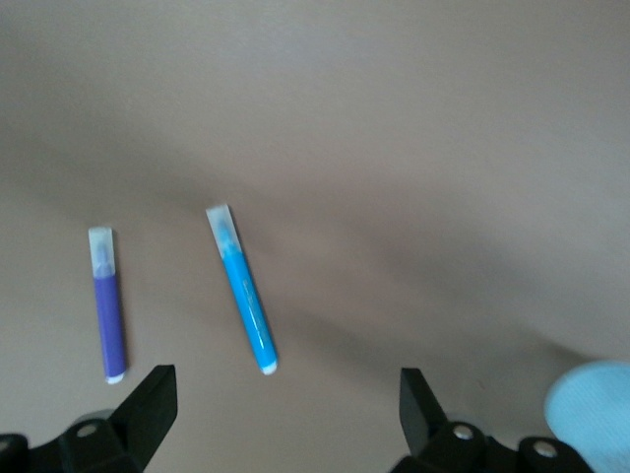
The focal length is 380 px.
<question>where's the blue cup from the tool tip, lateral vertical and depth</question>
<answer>Right: 21.5 cm, down: 7.7 cm, forward: 10.6 cm</answer>
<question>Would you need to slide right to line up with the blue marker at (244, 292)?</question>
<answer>No</answer>
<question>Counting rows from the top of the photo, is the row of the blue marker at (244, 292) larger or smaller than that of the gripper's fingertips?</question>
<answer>Smaller</answer>
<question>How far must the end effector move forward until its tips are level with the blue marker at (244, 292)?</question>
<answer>11.4 cm</answer>
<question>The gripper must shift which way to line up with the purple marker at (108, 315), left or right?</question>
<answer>Left</answer>
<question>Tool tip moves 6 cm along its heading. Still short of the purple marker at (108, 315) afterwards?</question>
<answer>Yes</answer>
